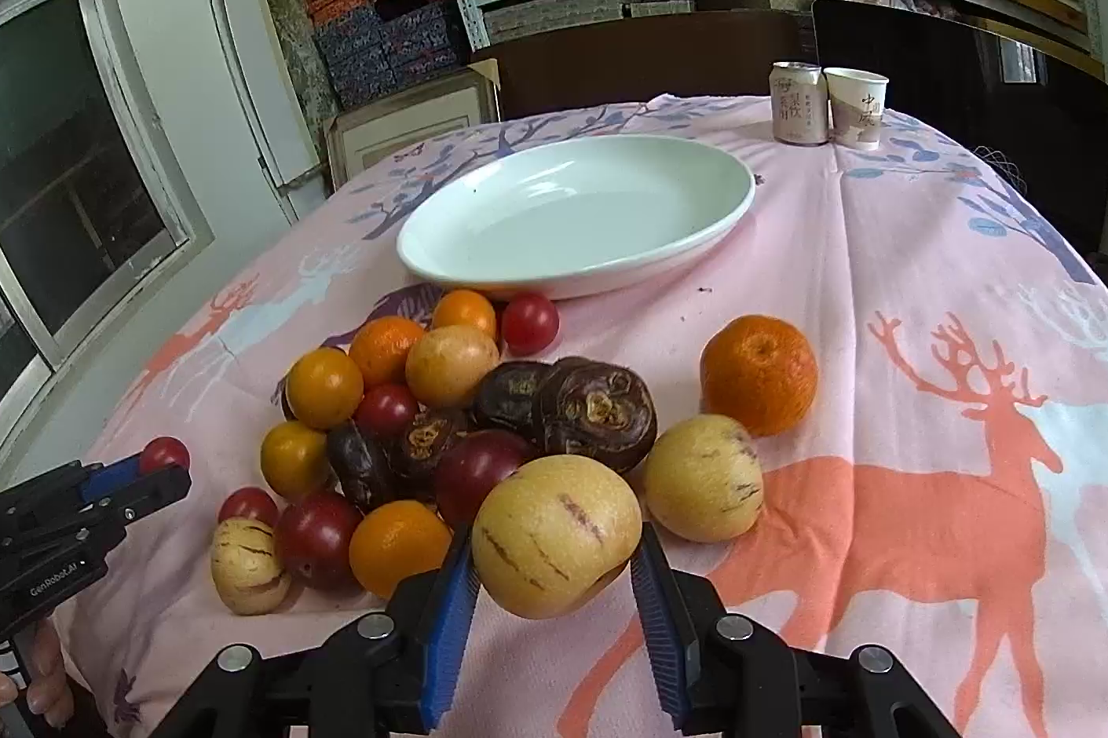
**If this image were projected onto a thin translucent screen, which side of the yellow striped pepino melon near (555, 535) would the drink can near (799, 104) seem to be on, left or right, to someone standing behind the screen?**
left

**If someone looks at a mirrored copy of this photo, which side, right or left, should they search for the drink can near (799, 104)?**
left

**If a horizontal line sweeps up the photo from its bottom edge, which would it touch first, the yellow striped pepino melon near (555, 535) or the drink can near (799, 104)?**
the yellow striped pepino melon

